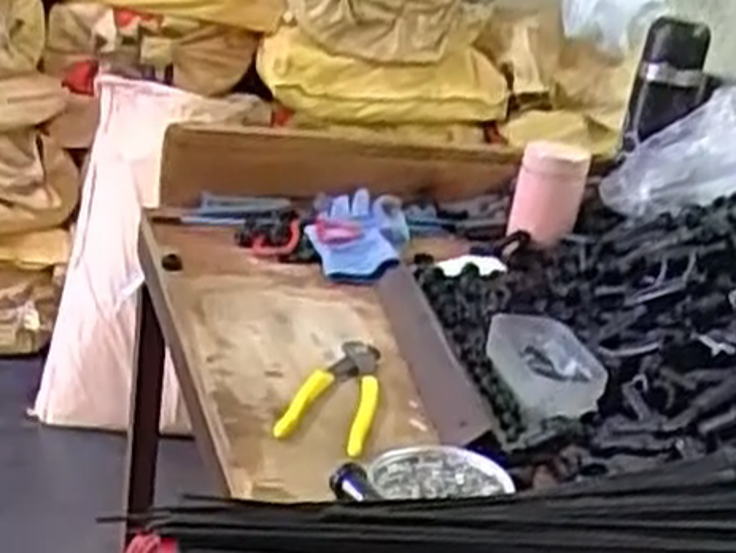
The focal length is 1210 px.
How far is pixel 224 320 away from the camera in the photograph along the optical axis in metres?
1.014

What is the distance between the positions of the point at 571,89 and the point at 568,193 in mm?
1112

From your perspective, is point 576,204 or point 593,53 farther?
point 593,53

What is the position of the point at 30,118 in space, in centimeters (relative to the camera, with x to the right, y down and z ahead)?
(-62.7, -29.5, 222.4)

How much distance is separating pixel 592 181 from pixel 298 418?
1.652 ft

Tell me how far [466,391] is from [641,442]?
0.476ft

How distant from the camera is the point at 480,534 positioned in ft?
1.823

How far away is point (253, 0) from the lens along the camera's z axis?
229.6 cm

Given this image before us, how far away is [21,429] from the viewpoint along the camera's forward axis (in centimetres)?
212.3

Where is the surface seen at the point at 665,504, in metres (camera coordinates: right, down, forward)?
(0.142, 0.110, 0.594)

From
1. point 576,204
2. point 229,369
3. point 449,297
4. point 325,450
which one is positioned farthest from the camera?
point 576,204

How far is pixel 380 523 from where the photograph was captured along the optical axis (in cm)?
54.8

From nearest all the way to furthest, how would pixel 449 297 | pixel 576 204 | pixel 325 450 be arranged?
pixel 325 450
pixel 449 297
pixel 576 204

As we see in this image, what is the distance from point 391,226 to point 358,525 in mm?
631

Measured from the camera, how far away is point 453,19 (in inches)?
85.96

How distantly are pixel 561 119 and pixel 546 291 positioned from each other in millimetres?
1218

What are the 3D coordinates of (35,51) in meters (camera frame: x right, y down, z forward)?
(-0.608, -0.413, 2.196)

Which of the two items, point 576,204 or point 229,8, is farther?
point 229,8

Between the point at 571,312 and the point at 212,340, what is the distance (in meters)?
0.312

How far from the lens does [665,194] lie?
1174mm

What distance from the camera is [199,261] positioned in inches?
44.10

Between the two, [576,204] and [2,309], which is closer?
[576,204]

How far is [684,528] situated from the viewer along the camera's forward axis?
57.7cm
